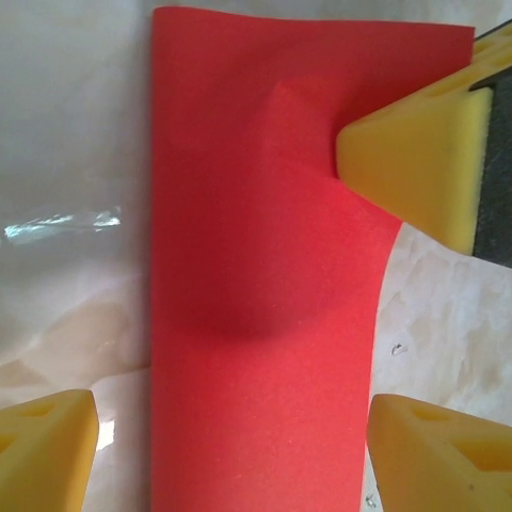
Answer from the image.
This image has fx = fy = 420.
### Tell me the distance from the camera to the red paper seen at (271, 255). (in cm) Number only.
11.8

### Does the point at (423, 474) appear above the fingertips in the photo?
no

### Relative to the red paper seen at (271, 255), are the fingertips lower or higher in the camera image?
lower

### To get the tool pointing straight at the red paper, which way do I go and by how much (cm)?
right by 1.1, up by 2.1

